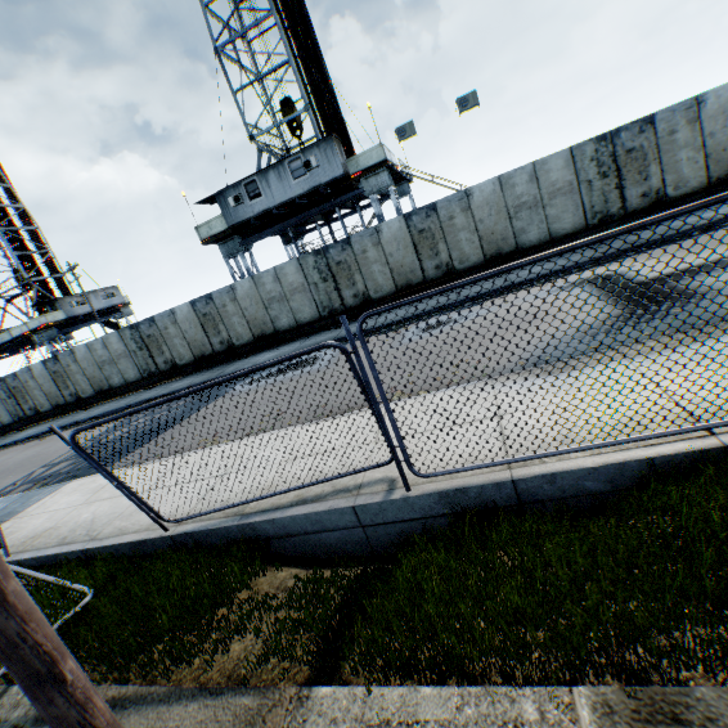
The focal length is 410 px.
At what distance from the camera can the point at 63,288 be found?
4040cm

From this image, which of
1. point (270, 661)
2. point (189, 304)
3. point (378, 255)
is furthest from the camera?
point (189, 304)

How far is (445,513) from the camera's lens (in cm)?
476

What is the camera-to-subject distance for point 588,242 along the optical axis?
3.63 meters

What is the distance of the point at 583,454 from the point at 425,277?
13.6 m

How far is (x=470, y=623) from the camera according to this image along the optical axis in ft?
9.66

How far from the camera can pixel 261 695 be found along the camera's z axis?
10.1 feet

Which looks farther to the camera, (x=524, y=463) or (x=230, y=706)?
(x=524, y=463)

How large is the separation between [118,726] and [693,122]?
763 inches

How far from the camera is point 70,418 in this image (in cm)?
2180

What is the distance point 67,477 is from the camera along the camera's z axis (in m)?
11.5

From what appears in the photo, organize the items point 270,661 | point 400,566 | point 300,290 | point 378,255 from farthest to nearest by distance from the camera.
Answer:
point 300,290, point 378,255, point 400,566, point 270,661

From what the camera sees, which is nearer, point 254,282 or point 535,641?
point 535,641

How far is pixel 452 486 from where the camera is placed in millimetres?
4686

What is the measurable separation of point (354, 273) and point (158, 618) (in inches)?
591

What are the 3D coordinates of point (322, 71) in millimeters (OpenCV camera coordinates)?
(-2586, -17710, 24983)

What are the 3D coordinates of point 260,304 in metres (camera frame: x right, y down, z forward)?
(-4.89, -2.80, 19.10)

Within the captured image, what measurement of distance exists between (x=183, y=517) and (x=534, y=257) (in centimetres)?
563

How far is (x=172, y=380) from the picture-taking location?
845 inches

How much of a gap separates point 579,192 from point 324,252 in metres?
9.84

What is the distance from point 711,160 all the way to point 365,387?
1641cm

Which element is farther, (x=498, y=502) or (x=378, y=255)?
(x=378, y=255)

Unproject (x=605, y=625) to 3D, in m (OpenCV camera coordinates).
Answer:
(1.61, 1.76, 2.82)
